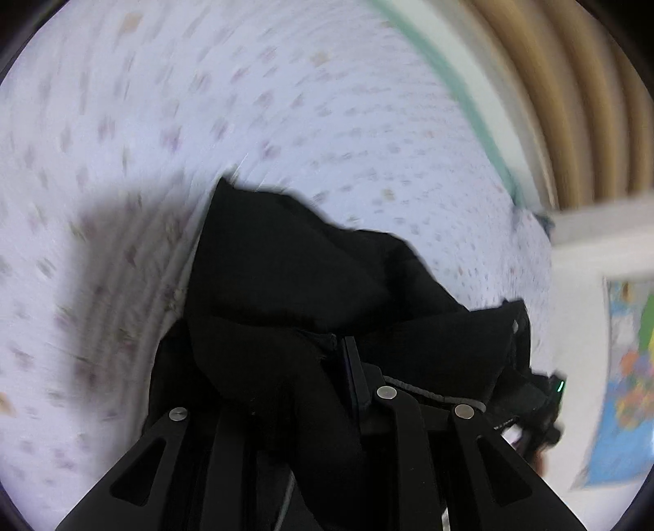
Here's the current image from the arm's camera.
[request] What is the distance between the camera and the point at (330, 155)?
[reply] 25.5 cm.
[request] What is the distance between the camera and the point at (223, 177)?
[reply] 17.9 cm.
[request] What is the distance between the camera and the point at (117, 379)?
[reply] 11.7 cm.
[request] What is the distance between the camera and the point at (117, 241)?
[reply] 12.8 cm.
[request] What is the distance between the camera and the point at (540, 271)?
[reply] 66.4 cm.
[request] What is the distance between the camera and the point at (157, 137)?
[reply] 14.4 cm.
